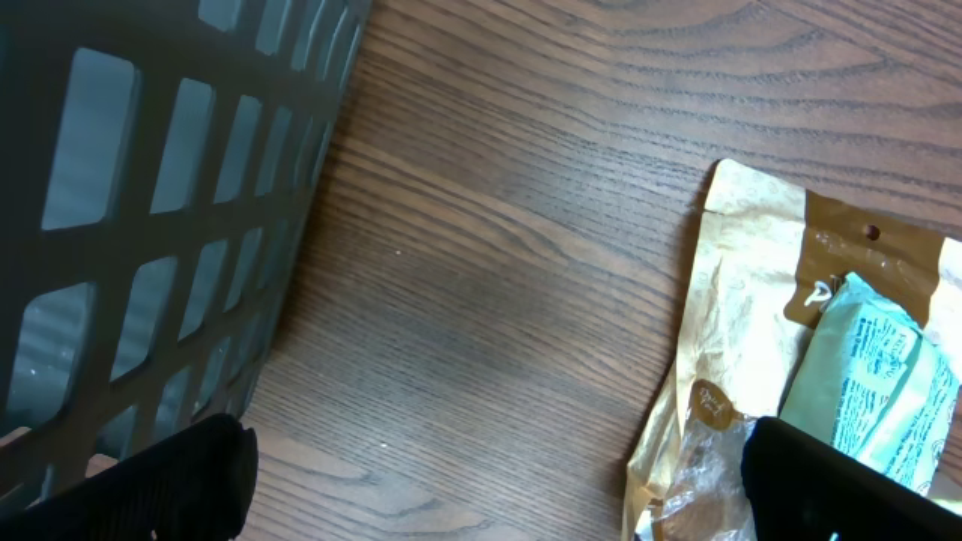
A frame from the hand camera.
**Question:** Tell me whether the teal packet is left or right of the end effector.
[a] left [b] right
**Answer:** b

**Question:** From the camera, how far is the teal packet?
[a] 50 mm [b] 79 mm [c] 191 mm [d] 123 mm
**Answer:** c

